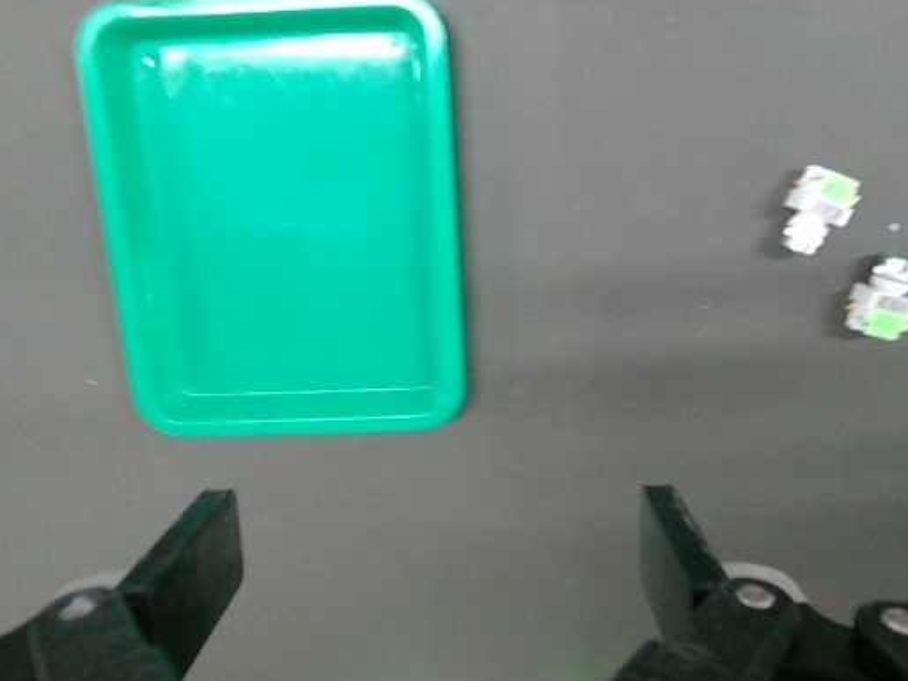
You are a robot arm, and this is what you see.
(1) sideways and vertical correction to aim the gripper at the green tray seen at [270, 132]? Use cm. Reply in plain English.
Solution: Move 15.5 cm to the left and 13.8 cm up.
(2) What's the approach distance from the fingertips to the green tray? Use cm. Reply in plain English.
Solution: 37.4 cm.
